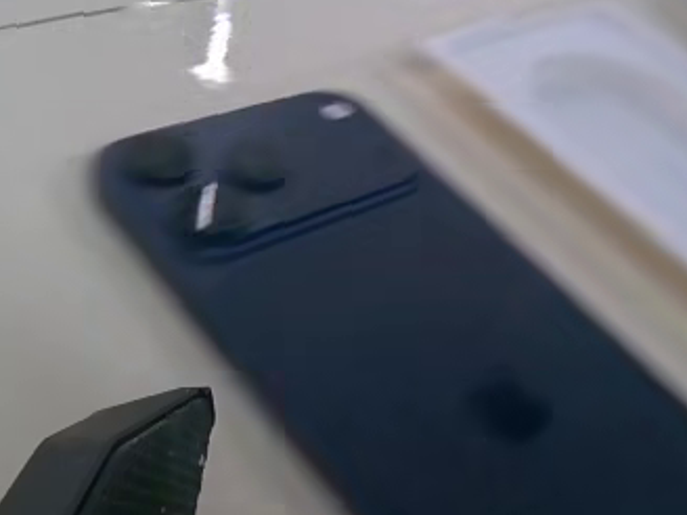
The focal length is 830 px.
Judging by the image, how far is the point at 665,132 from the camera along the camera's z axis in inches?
10.39

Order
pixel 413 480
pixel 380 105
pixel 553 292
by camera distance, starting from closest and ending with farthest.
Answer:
pixel 413 480 < pixel 553 292 < pixel 380 105

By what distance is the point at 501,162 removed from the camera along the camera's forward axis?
24.0 centimetres

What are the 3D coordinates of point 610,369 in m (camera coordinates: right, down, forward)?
(0.058, 0.024, 0.175)

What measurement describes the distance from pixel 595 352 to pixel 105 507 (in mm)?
131

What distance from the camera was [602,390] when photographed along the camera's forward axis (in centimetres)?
17.0

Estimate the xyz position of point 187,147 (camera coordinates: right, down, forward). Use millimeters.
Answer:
(-36, -25, 200)

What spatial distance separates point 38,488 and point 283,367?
8.9cm

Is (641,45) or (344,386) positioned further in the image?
(641,45)

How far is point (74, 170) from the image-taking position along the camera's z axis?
0.676ft

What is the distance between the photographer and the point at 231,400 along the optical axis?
158 millimetres

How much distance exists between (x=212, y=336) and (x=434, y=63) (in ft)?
0.456

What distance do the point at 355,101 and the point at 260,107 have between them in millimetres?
25

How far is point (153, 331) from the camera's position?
17.5cm

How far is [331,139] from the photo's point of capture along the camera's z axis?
0.210 meters

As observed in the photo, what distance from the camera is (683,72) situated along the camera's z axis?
0.973 ft

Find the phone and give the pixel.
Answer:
(440,398)

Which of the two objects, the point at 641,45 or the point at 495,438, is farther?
the point at 641,45
